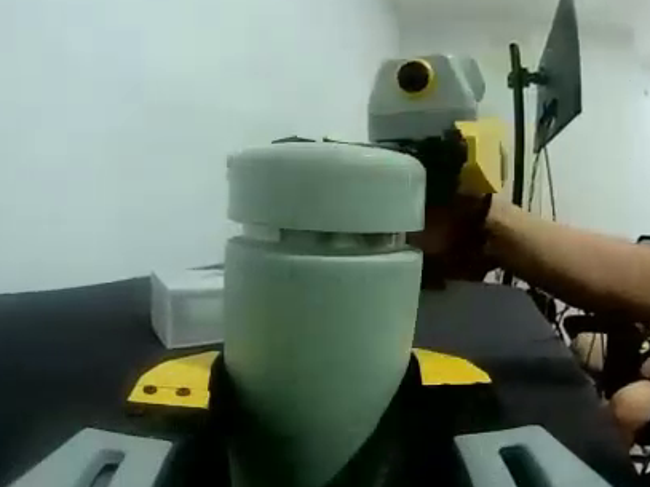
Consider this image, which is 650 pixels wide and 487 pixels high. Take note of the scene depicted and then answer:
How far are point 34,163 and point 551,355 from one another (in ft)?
2.374

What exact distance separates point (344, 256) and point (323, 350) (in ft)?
0.077

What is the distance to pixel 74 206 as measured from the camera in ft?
1.353

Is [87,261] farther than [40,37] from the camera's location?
Yes

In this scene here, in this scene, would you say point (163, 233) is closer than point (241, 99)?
Yes

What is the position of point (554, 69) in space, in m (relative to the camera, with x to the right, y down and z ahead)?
(0.656, -0.456, 0.686)

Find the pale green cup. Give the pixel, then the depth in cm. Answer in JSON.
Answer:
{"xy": [321, 382], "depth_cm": 8.1}

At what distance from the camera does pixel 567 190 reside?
1987 millimetres

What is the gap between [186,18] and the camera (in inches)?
21.03

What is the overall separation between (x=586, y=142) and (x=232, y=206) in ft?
9.046

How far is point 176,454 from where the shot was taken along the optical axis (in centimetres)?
5.7

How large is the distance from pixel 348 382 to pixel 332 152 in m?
0.057

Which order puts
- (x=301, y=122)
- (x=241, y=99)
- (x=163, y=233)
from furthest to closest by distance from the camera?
(x=301, y=122) > (x=241, y=99) > (x=163, y=233)

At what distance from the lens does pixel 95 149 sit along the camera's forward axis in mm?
430

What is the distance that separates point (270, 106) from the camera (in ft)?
2.841

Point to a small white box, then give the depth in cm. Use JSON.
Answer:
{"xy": [187, 307], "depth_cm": 30.5}

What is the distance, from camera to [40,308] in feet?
0.997

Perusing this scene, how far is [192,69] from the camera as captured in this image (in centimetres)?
58.7

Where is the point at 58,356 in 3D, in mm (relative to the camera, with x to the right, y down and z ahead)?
(-235, 111, 221)
